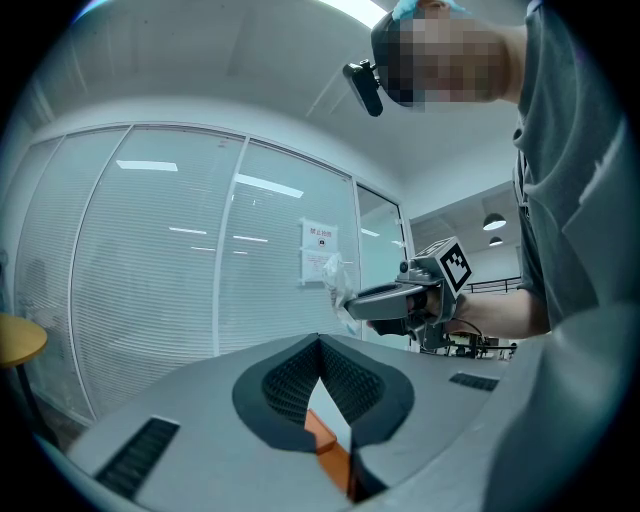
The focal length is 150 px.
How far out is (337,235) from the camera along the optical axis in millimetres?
1283

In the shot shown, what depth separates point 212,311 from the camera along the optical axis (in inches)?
28.15

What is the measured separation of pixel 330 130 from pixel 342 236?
4.706 ft

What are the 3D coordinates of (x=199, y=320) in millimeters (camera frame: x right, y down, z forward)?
(-670, 365, 670)

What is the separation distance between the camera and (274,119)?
3.899 feet

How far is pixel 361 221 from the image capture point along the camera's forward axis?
1.532 m

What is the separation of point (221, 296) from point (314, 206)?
3.112 ft

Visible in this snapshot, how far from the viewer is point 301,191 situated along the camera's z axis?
118.8 centimetres

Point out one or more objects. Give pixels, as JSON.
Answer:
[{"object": "bag", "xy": [335, 273]}, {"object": "box", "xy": [325, 441]}]

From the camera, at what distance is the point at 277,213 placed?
3.419 feet

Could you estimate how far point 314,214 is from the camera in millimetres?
1206

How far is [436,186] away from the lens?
1691mm

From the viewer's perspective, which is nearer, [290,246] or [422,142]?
[290,246]

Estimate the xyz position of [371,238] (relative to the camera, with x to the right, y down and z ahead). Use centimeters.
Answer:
(55.9, -18.0, 157.6)

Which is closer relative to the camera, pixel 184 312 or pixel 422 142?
pixel 184 312

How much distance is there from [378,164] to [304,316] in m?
2.225

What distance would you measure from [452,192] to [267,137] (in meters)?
2.227

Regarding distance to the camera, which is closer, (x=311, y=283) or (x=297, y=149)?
(x=311, y=283)
